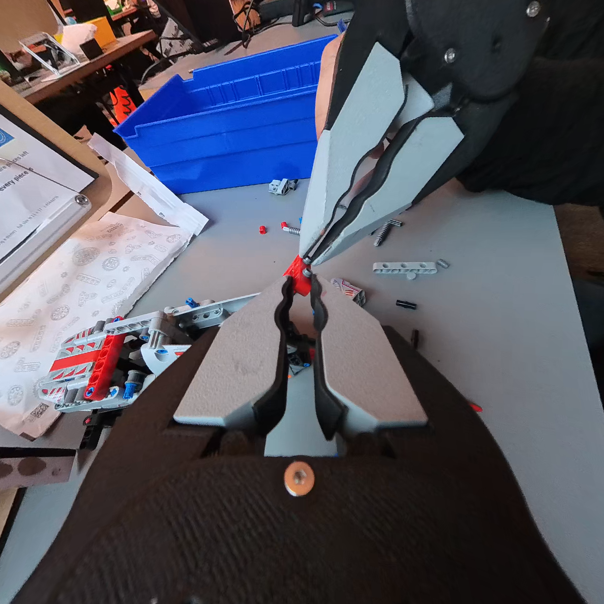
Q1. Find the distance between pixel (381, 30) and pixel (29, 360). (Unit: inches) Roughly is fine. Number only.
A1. 14

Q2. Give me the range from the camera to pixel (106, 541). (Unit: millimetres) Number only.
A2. 42

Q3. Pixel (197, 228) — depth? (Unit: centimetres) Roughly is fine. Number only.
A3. 33

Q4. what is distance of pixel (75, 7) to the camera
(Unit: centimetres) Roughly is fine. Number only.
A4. 265

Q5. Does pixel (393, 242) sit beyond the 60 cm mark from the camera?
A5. No

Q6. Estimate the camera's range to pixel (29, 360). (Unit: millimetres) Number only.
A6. 242

